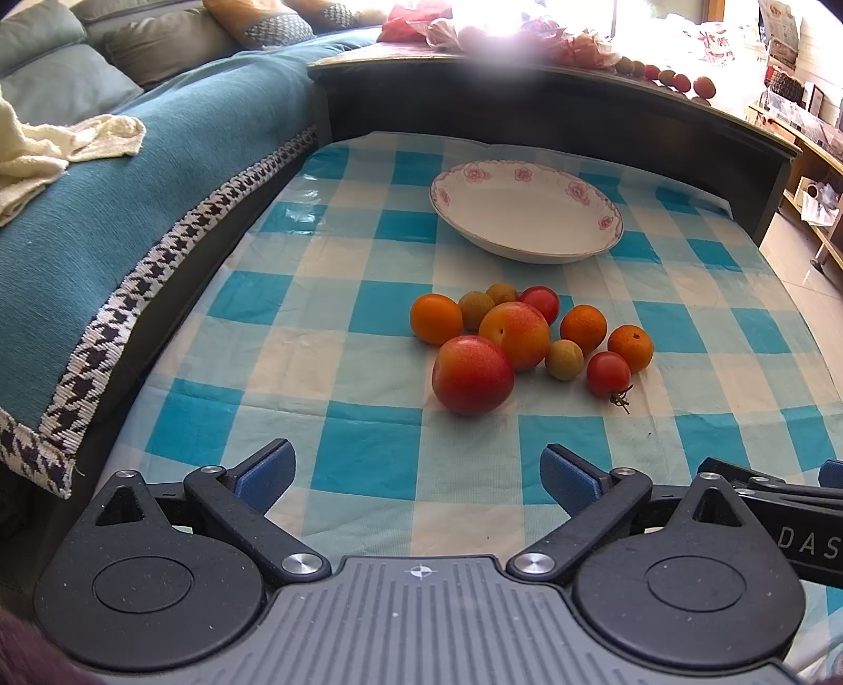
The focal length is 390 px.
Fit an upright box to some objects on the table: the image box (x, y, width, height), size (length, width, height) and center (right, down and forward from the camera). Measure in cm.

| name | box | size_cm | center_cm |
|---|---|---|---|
| red apple | [432, 335, 82, 81] | [4.4, 3.2, 3.9] | [2.8, 2.4, 21.8] |
| small green fruit | [545, 339, 39, 42] | [2.3, 2.0, 1.9] | [9.1, 1.4, 24.0] |
| small orange fruit | [607, 325, 47, 49] | [3.3, 2.4, 2.2] | [14.3, 0.5, 24.5] |
| small orange fruit | [560, 305, 47, 51] | [3.0, 2.5, 2.5] | [11.0, -0.7, 25.4] |

